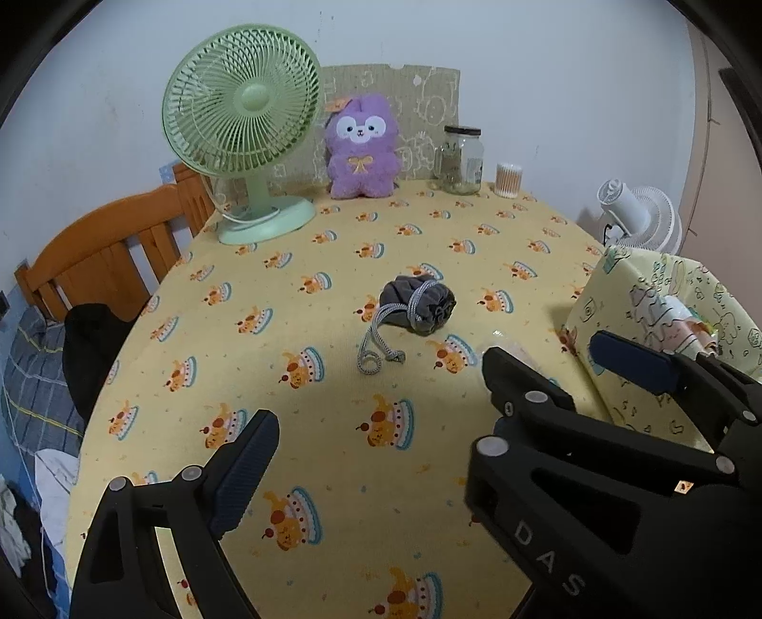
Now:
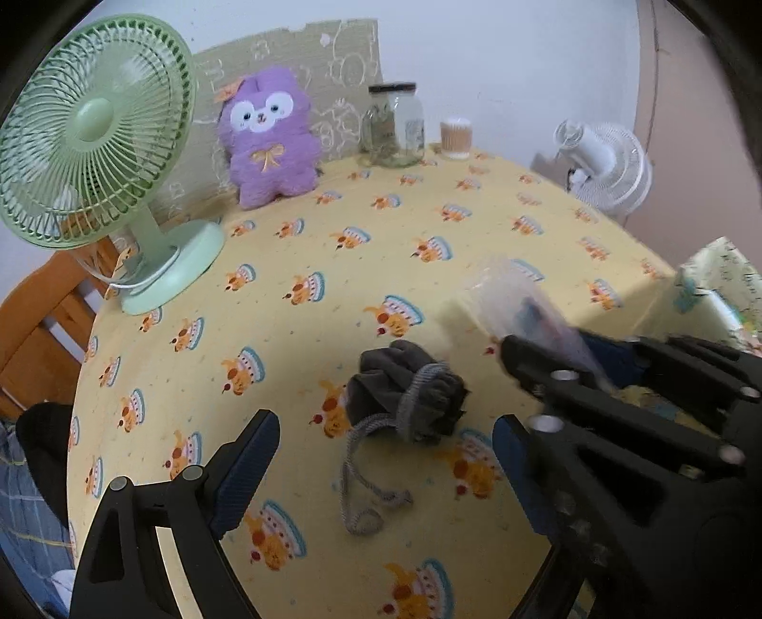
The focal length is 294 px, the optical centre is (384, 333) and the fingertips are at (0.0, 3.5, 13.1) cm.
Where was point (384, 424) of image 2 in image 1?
[399, 308]
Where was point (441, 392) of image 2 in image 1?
[438, 290]
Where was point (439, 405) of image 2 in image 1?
[435, 297]
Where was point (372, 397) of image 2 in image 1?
[397, 293]
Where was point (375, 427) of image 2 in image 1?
[392, 309]
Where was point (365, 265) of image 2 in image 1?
[414, 246]
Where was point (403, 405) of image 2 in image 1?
[413, 297]
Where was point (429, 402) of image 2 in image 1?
[429, 294]
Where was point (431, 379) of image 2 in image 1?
[433, 285]
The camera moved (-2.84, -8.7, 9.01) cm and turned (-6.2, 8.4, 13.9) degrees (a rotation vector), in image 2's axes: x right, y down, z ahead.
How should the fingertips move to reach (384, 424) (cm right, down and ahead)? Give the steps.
In image 1: (399, 308)
Lens distortion: small
Corrected for the turn = (399, 308) rotated by (6.2, -8.4, -13.9) degrees = (346, 278)
Shift in y = 278 − 424 = -146 px
Pixels from centre = 278 − 333 = -55 px
Depth = (focal length × move down − pixels from centre × move ahead) / shift = (294 × (-8.7) − (-55) × 9.01) / (-146) = (-2557.8 − (-495.55)) / (-146) = -2062.25 / (-146) = 14.1 cm
Right of the camera = (x − centre x) × depth / focal length = (384 − 384) × 14.1 / 294 = 0.0 cm
Down from the camera = (y − centre y) × depth / focal length = (424 − 333) × 14.1 / 294 = 4.4 cm
From the fingertips = (right, down, depth) − fingertips = (0.0, 4.4, 14.1) − (0.0, 3.5, 13.1) = (0.0, 0.9, 1.0) cm
If I closed now, would that point be between the fingertips? maybe
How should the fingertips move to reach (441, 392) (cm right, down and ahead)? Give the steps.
In image 1: (438, 290)
Lens distortion: small
Corrected for the turn = (438, 290) rotated by (6.2, -8.4, -13.9) degrees = (380, 251)
Shift in y = 251 − 392 = -141 px
Pixels from centre = 251 − 333 = -82 px
Depth = (focal length × move down − pixels from centre × move ahead) / shift = (294 × (-8.7) − (-82) × 9.01) / (-141) = (-2557.8 − (-738.82)) / (-141) = -1818.98 / (-141) = 12.9 cm
Right of the camera = (x − centre x) × depth / focal length = (441 − 384) × 12.9 / 294 = 2.5 cm
Down from the camera = (y − centre y) × depth / focal length = (392 − 333) × 12.9 / 294 = 2.6 cm
From the fingertips = (right, down, depth) − fingertips = (2.5, 2.6, 12.9) − (0.0, 3.5, 13.1) = (2.5, -0.9, -0.2) cm
If I closed now, would that point be between the fingertips? maybe
